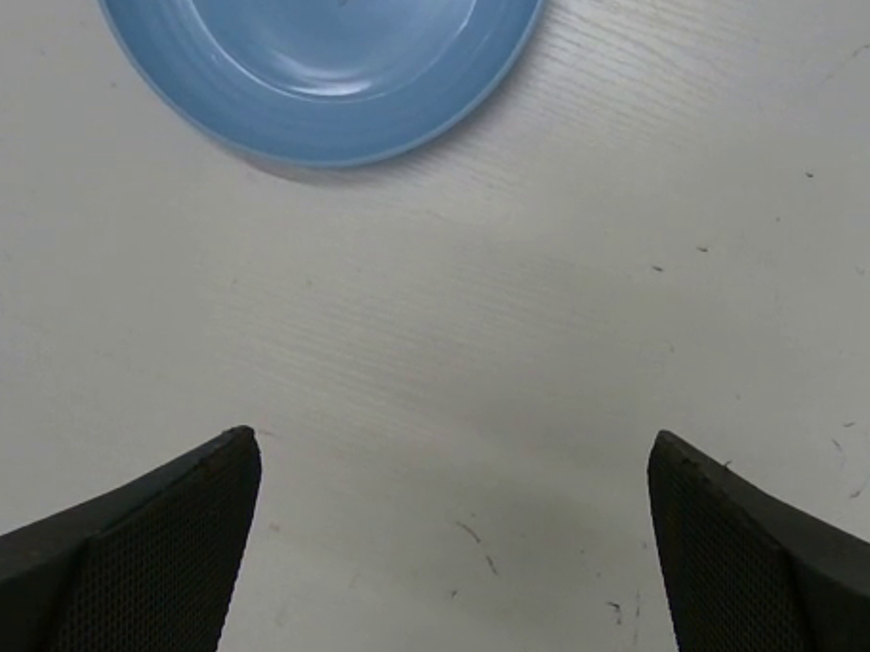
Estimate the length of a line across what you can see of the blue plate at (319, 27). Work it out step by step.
Actual size ≈ 17.9 cm
Edge pixels: (115, 30), (531, 30)
Apparent size = 531 - 115 = 416 px
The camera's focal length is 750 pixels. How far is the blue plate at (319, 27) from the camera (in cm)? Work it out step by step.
Distance = focal length * actual size / apparent size = 750 * 17.9 / 416 = 32.3 cm
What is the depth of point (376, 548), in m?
0.393
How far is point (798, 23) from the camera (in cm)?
32.2
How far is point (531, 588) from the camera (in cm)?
39.2
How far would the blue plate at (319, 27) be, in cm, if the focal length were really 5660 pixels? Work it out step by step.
Distance = focal length * actual size / apparent size = 5660 * 17.9 / 416 = 243.5 cm
